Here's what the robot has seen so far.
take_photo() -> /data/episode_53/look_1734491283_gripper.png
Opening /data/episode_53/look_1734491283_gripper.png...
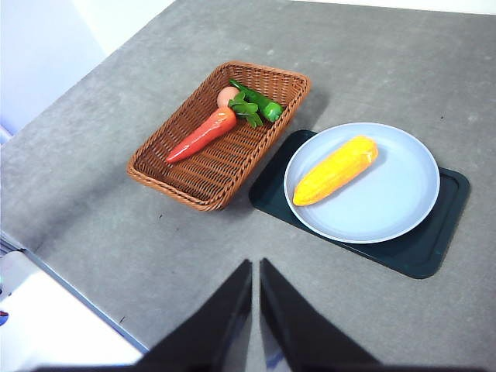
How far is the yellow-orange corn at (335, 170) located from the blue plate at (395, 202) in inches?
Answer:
~3.4 in
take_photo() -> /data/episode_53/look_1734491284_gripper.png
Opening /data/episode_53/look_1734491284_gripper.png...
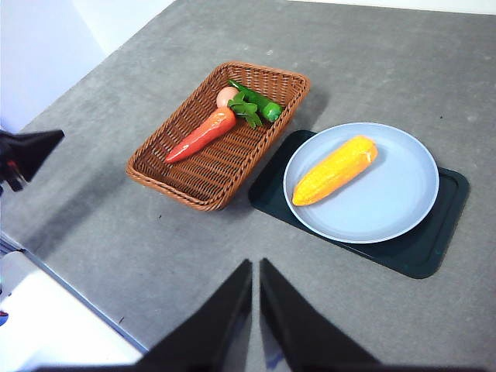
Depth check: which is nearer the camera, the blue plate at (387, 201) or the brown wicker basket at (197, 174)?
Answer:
the blue plate
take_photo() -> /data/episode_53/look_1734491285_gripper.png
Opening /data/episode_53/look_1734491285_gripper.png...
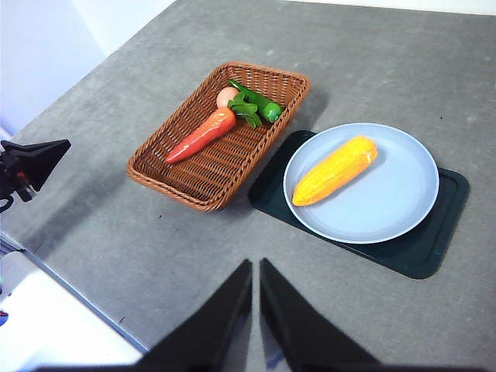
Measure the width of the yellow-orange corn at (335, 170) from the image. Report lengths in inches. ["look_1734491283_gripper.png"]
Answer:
~1.7 in
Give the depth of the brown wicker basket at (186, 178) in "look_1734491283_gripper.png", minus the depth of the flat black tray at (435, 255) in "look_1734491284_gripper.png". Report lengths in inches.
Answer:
6.3 in
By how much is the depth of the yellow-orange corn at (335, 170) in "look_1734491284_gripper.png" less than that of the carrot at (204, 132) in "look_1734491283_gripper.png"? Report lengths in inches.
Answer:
4.3 in
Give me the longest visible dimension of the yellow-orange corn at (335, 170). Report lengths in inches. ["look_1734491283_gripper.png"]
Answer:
~5.4 in
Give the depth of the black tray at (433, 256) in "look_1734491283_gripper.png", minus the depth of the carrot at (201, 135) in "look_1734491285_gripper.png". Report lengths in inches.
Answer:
-6.5 in
